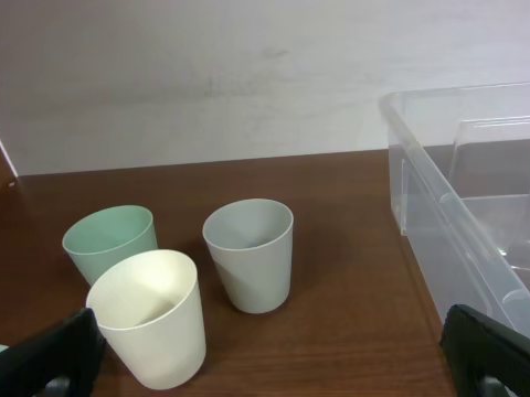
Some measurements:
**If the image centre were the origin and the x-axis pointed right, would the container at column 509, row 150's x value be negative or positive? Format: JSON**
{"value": "positive"}

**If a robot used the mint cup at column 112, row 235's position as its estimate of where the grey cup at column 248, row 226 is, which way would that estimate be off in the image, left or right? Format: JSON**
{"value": "left"}

